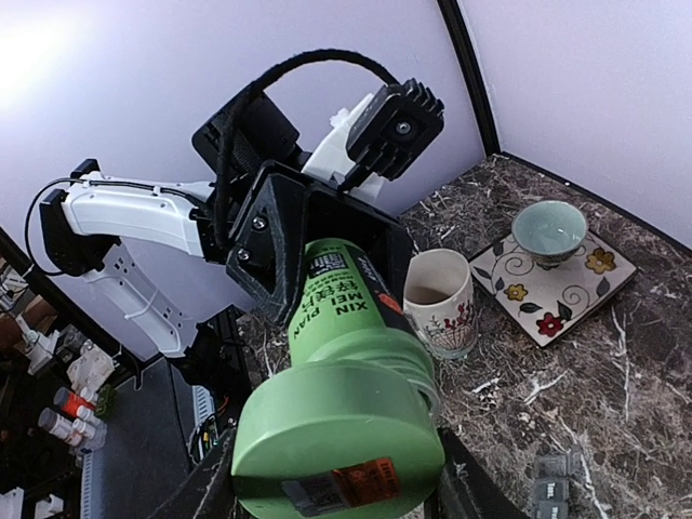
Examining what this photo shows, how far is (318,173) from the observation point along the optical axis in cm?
22.1

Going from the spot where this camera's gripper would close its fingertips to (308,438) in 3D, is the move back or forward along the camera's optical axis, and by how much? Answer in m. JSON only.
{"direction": "back", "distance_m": 0.028}

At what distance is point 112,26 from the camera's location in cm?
45.3

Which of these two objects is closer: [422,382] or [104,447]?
[422,382]

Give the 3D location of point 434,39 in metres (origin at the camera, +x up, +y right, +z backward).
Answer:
(0.463, 0.206, -0.664)

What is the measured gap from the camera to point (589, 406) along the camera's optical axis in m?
0.352

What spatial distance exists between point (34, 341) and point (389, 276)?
1.410 m

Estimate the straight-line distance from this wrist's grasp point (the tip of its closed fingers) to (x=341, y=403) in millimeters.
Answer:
36

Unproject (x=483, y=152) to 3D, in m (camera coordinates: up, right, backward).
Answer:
(0.265, 0.365, -0.840)

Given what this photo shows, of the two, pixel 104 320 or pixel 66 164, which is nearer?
pixel 66 164

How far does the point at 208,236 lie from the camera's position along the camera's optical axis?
32.3cm

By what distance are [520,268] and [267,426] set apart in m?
0.556

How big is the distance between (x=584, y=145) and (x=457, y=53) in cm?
33.5

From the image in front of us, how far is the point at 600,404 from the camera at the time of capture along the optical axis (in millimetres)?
345

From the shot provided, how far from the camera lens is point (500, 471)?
1.159ft

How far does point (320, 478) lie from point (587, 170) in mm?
727

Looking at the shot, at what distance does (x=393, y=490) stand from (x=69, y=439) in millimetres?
898

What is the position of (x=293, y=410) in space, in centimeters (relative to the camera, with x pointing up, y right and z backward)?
(-2.9, -0.8, -6.7)

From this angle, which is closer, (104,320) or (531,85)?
(531,85)

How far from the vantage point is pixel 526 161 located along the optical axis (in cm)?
74.1

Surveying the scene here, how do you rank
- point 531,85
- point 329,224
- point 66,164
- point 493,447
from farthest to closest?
point 531,85 → point 66,164 → point 493,447 → point 329,224

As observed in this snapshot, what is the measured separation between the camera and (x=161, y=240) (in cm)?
34.5

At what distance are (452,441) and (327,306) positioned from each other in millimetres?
66

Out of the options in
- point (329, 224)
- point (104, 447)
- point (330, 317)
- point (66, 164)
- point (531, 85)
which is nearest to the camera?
point (330, 317)

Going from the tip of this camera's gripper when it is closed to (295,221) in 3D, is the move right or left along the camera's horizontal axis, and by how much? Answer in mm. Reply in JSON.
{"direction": "left", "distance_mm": 20}

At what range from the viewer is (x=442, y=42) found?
0.673 metres

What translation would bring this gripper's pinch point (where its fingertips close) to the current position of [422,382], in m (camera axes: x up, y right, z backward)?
(0.016, 0.025, -0.010)
